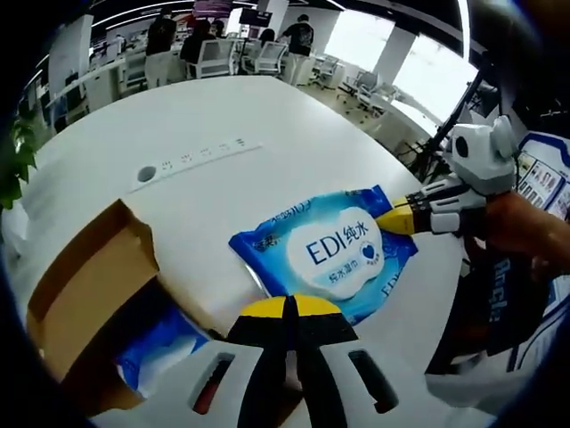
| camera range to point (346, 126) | 62.1 cm |
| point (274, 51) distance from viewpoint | 210.9 cm |
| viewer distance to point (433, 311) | 26.0 cm |
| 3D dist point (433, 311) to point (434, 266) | 11.4 cm |
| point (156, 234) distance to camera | 22.1 cm |
